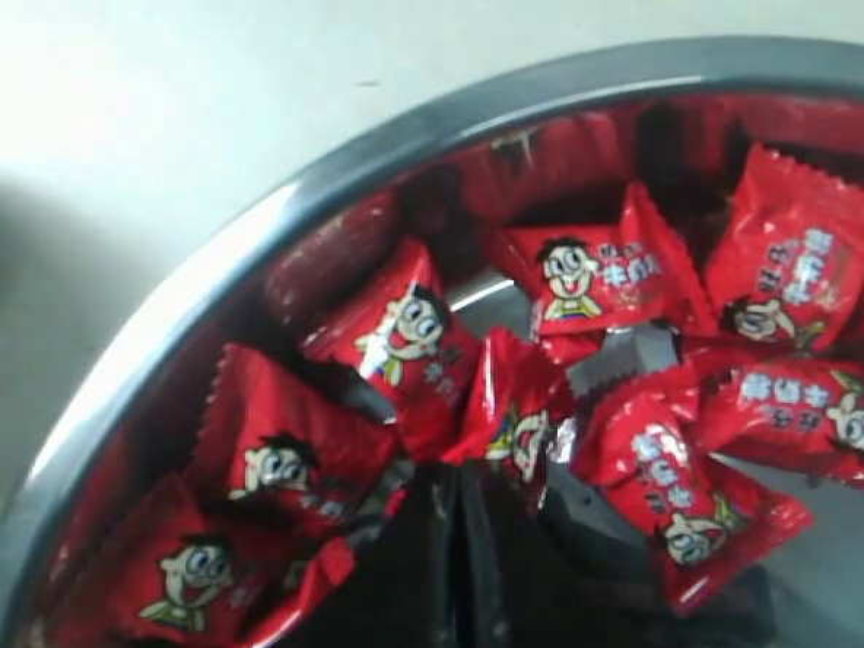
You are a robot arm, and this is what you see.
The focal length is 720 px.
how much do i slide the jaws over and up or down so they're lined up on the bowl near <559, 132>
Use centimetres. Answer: 1.5 cm right and 6.1 cm up
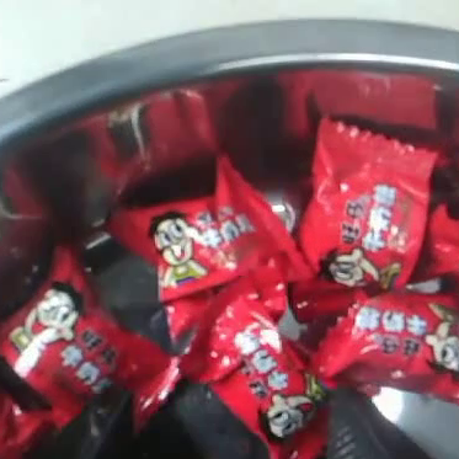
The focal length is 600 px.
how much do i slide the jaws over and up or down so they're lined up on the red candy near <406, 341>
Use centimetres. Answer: 3.3 cm right and 1.8 cm up
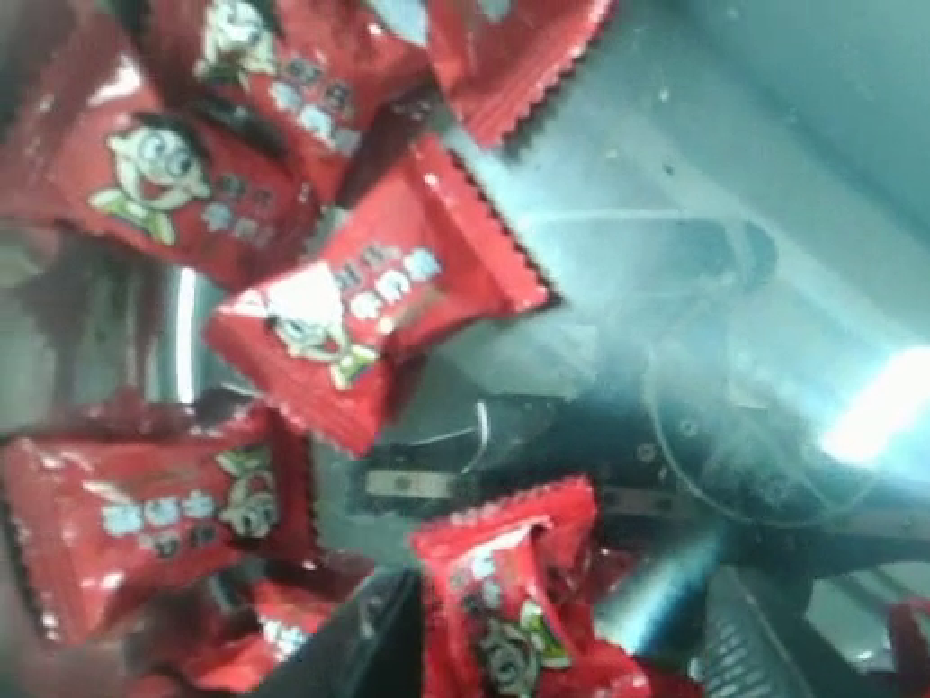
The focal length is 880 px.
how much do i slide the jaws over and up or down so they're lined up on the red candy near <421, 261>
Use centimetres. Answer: 2.1 cm left and 4.5 cm up
